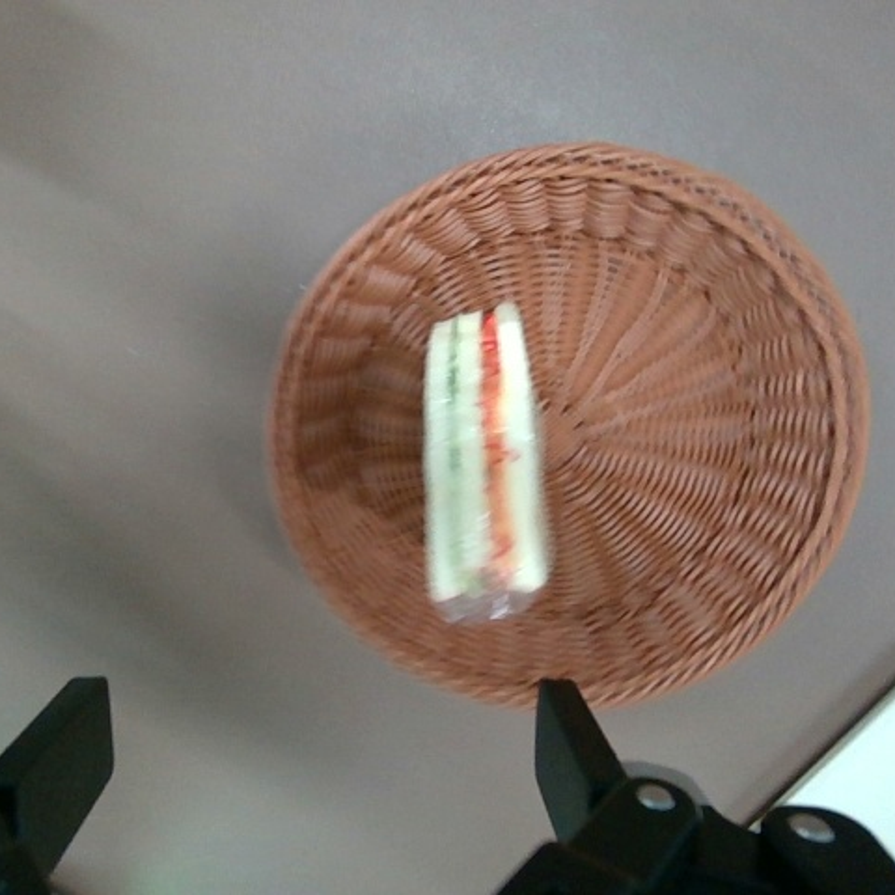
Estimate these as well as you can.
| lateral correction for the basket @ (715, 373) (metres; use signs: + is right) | 0.19 |
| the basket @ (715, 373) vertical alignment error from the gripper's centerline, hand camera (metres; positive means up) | 0.06 |
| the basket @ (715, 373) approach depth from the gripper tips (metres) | 0.23 |
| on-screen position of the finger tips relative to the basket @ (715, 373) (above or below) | below |
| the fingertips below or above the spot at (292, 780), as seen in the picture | above |
